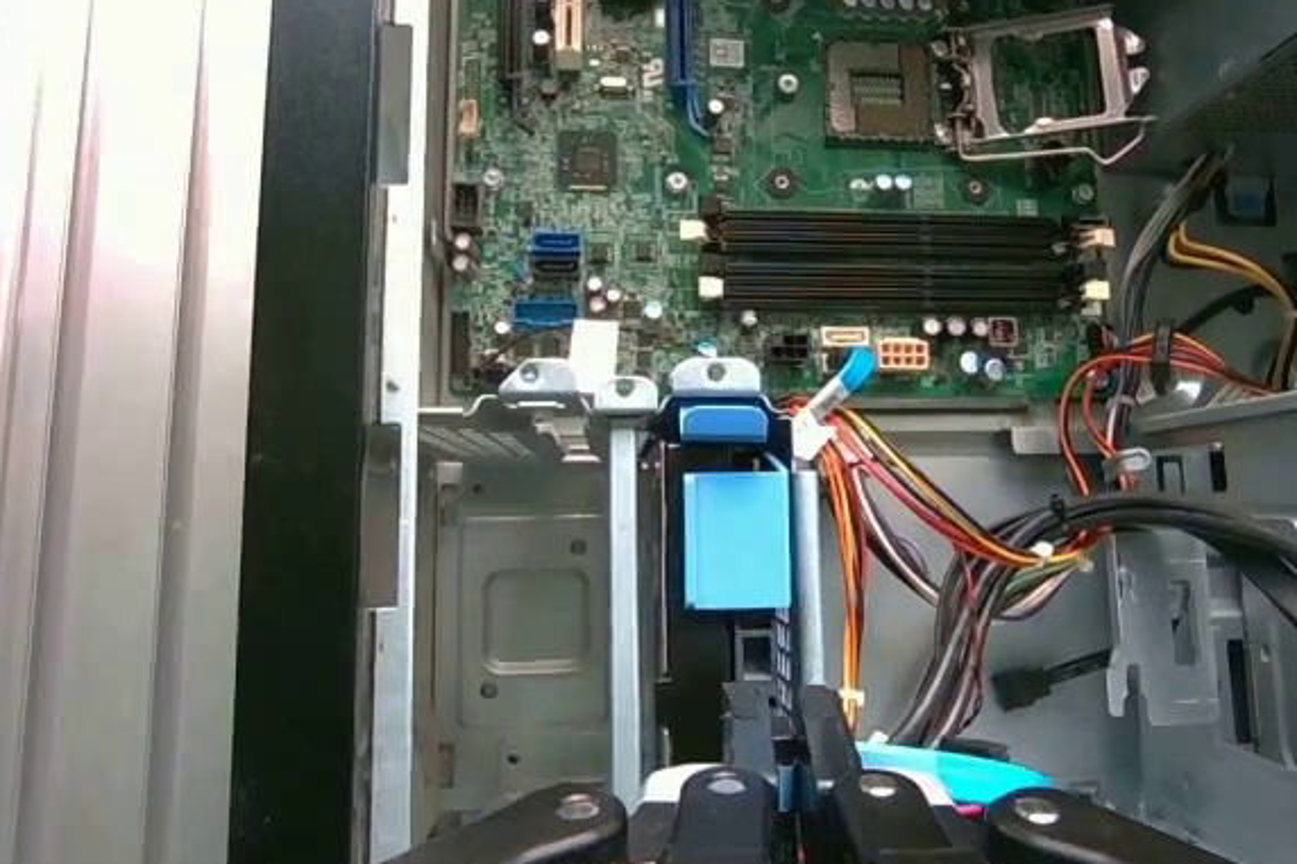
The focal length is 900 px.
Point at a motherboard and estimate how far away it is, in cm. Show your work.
Pixel: (713, 78)
Opposite edges: (456, 106), (1052, 114)
Size in the image = √((1052 - 456)² + (114 - 106)²) = 596 px
Actual size ≈ 22.4 cm
Distance from the camera = focal length × actual size / size in the image = 900 × 22.4 / 596 = 33.8 cm
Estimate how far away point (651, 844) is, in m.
0.105
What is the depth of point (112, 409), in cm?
31.2
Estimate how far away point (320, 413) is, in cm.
15.0
